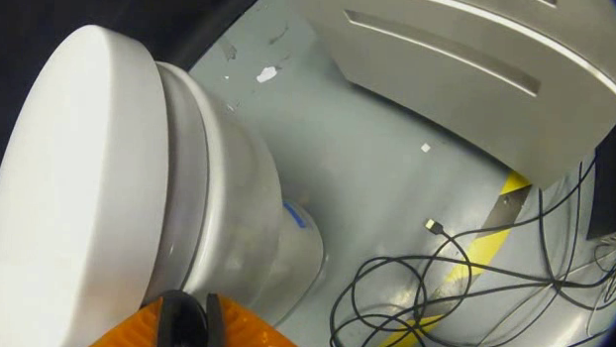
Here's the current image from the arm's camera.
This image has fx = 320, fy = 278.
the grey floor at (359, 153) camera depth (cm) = 63.1
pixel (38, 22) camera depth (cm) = 53.9
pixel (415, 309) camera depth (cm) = 46.6
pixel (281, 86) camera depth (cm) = 75.4
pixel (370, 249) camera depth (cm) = 55.7
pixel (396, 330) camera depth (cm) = 46.2
